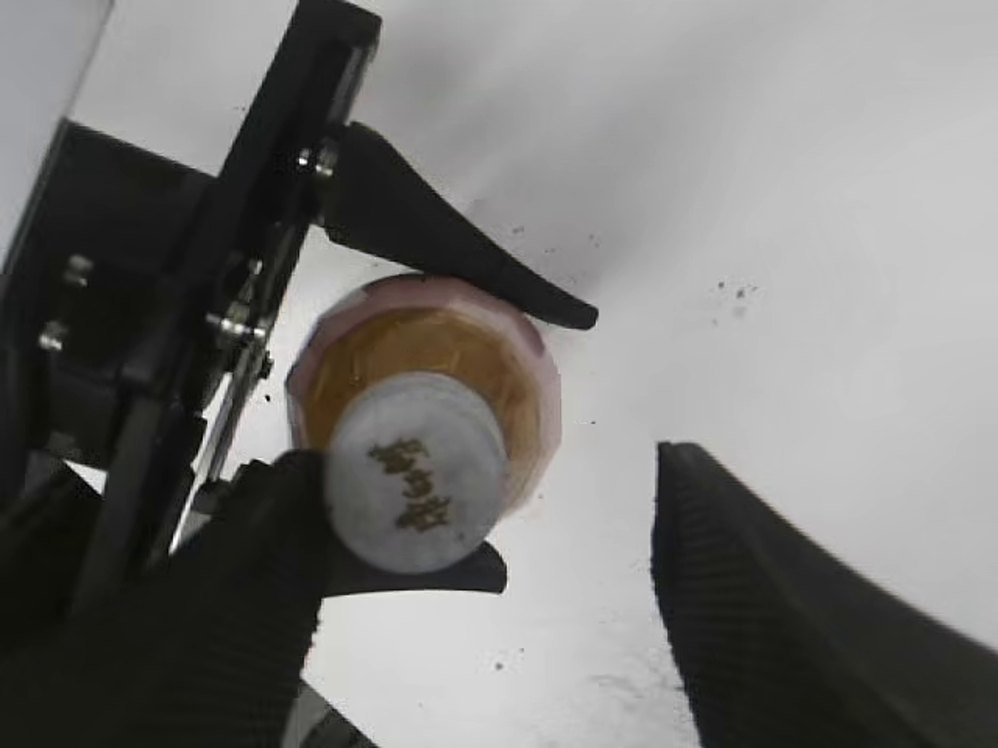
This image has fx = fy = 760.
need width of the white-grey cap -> Around 27 mm
